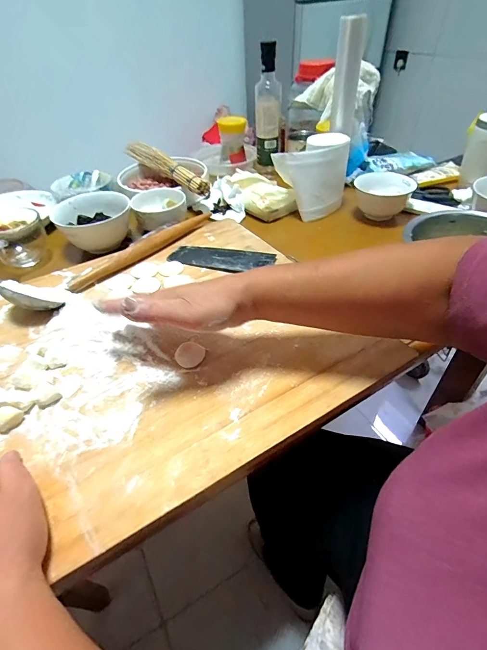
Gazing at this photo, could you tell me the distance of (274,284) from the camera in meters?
0.334

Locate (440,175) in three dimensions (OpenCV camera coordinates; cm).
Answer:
(47.0, -35.6, 82.0)

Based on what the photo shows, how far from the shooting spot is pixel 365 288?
1.022 ft

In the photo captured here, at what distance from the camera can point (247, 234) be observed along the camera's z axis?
0.637 meters

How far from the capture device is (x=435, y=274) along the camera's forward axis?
0.995 ft

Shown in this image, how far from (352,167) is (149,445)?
781 mm

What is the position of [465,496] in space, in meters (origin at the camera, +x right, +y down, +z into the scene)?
(0.141, 0.109, 0.219)

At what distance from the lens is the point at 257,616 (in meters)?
0.919

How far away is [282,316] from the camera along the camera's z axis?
0.362 metres

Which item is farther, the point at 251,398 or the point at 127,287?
the point at 127,287

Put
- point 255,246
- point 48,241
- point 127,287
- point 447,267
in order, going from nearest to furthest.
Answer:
point 447,267
point 127,287
point 255,246
point 48,241

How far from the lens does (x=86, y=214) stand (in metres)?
0.672

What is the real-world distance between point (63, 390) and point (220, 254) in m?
0.316

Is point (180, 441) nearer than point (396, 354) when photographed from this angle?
Yes

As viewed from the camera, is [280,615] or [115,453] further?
[280,615]

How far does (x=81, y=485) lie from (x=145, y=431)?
0.236 feet

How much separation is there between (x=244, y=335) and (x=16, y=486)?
0.273m

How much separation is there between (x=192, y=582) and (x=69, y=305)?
873 millimetres

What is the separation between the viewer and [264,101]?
0.780 meters

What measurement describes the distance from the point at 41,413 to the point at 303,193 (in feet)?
1.899

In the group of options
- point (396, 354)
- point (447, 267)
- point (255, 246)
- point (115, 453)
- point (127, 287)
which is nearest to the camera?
point (447, 267)

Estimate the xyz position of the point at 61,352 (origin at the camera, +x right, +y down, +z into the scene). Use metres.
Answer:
(-0.227, 0.035, 0.429)

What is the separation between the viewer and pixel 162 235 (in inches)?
23.89
